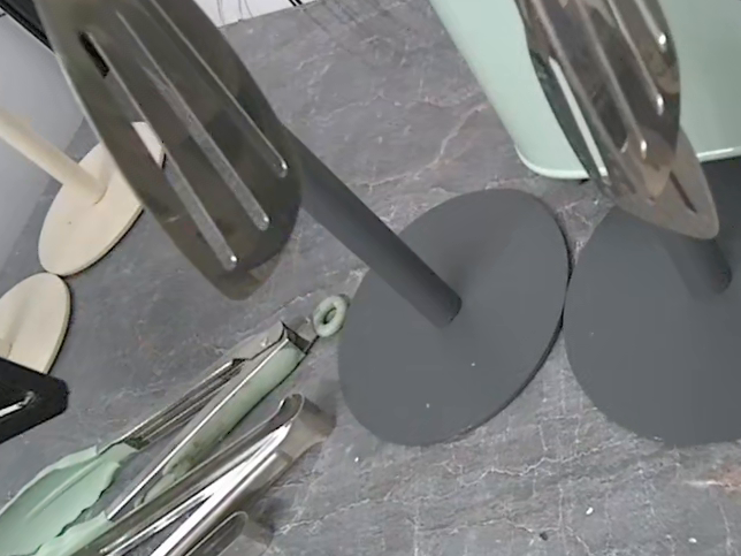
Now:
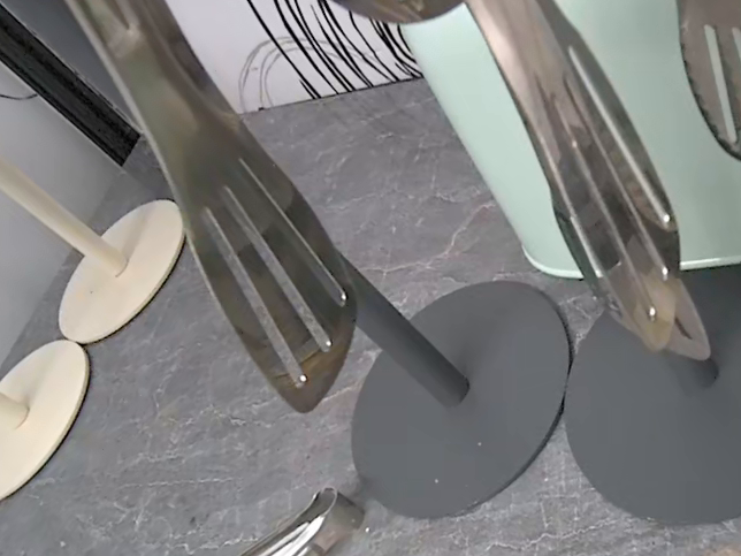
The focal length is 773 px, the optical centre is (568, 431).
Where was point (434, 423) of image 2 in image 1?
[424, 343]
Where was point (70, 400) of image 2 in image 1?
[52, 334]
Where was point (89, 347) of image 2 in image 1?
[69, 279]
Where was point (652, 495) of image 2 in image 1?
[660, 412]
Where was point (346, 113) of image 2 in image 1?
[328, 18]
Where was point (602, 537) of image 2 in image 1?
[605, 459]
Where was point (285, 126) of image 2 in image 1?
[265, 35]
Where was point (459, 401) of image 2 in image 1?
[450, 319]
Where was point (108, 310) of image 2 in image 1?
[87, 240]
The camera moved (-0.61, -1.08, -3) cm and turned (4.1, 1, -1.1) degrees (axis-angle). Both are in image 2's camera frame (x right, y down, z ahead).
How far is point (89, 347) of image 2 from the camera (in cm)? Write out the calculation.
Same point in image 1: (69, 279)
Lens distortion: small, but non-square pixels can throw off triangulation
Depth by eye ≈ 63.8 cm
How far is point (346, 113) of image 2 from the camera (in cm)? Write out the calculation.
Same point in image 1: (328, 18)
Lens distortion: small, but non-square pixels can throw off triangulation
Depth by eye ≈ 63.1 cm
